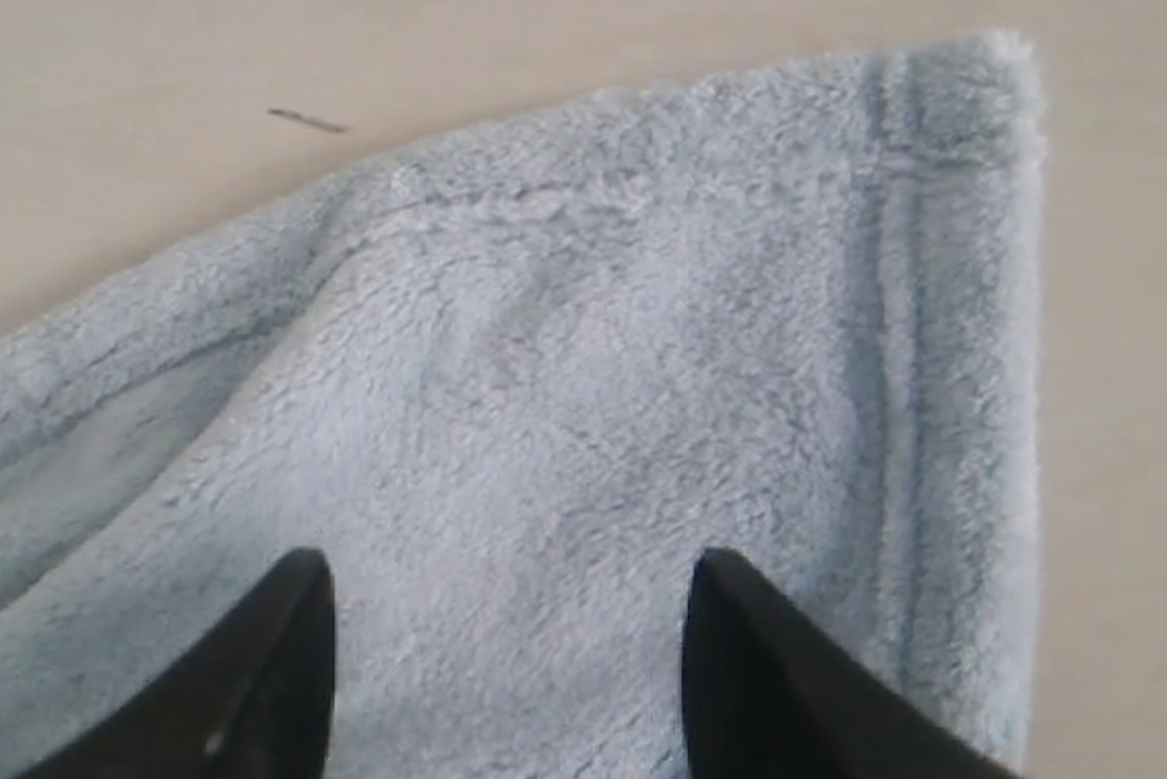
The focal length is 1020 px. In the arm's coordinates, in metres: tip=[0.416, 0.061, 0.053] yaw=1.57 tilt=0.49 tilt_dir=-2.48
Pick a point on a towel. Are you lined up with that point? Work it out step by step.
Towel: pixel (535, 356)
Where the gripper would land: (613, 549)
Offset right in the image ≈ -0.014 m
Offset up in the image ≈ 0.033 m
Image right, in the arm's axes = (cos(yaw), sin(yaw)) = (cos(1.57), sin(1.57)) = (0.001, 1.000)
Image up, in the arm's axes = (-sin(yaw), cos(yaw)) = (-1.000, 0.001)
Move = offset right × image right + offset up × image up = -0.014 × (0.001, 1.000) + 0.033 × (-1.000, 0.001) = (-0.033, -0.014) m
New position = tip + move = (0.416, 0.061) + (-0.033, -0.014) = (0.383, 0.047) m
Distance to move = √((-0.033)² + (-0.014)²) = 0.036 m
Lined up (within 0.02 m)? 0.036 ≥ 0.02, so no
